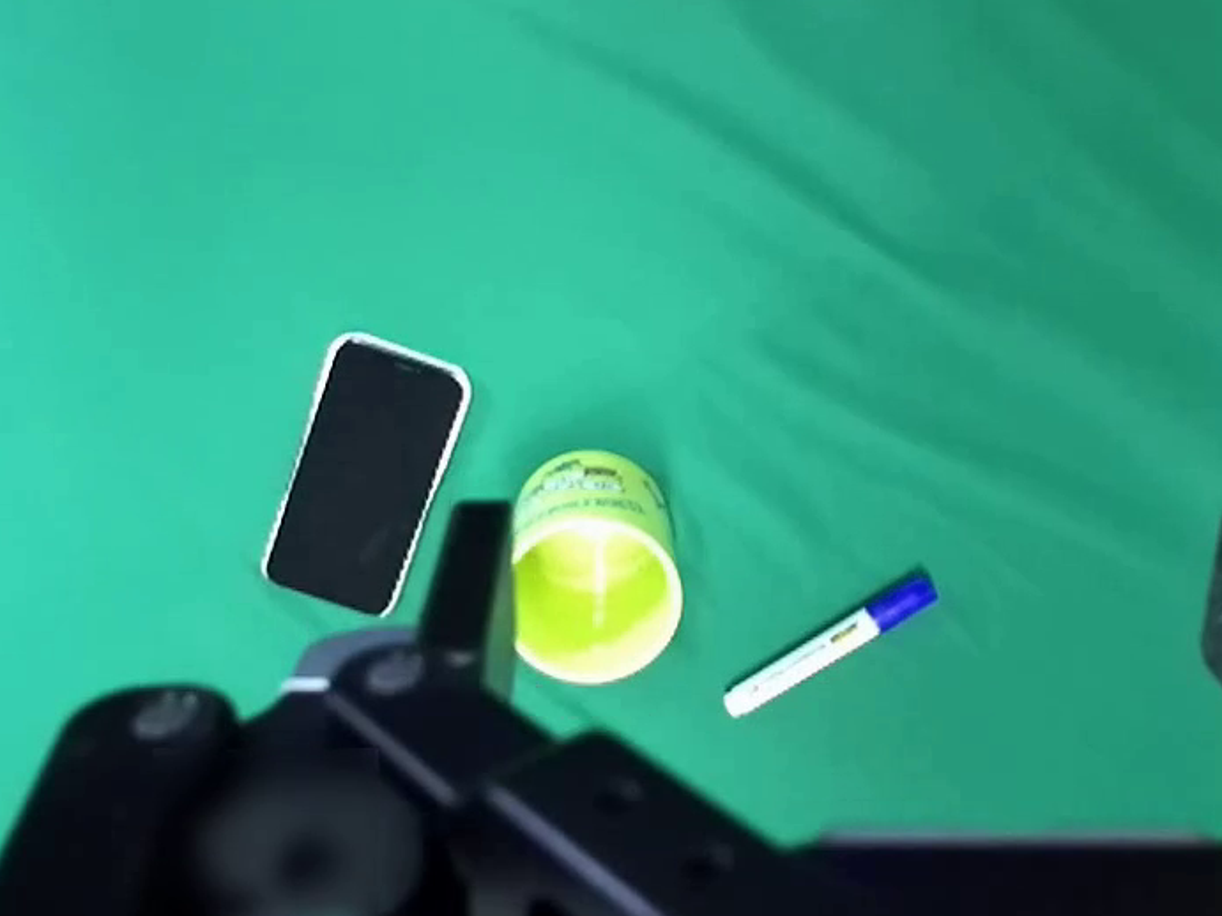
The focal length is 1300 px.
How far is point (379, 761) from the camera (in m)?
0.107
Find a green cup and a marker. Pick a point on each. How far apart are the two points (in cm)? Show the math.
Green cup: at (600, 490), depth ≈ 63.7 cm
Marker: at (908, 596), depth ≈ 71.0 cm
Difference across the image ≈ 17.8 cm
Depth difference = 71.0 − 63.7 = 7.3 cm
Distance = √(difference across the image² + depth difference²) = √(17.8² + 7.3²) = 19.2 cm
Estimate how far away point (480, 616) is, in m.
0.128
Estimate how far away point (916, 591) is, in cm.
71.0
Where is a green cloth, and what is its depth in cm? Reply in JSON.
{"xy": [1033, 175], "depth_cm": 65.1}
